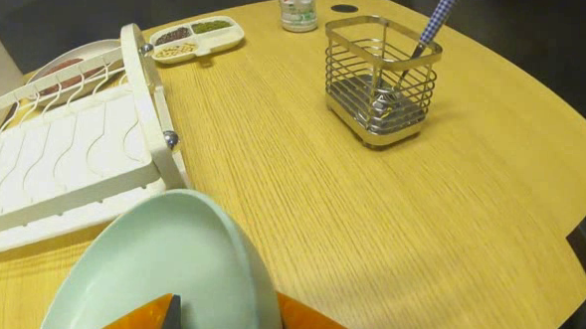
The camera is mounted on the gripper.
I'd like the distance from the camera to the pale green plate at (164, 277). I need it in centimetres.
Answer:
15.5
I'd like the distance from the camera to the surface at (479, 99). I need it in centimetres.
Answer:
34.0
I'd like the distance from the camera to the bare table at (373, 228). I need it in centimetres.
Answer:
23.1
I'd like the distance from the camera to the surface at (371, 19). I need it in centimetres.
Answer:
27.6
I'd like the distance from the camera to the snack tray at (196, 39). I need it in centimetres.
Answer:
46.6
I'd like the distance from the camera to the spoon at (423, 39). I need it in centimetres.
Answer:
23.7
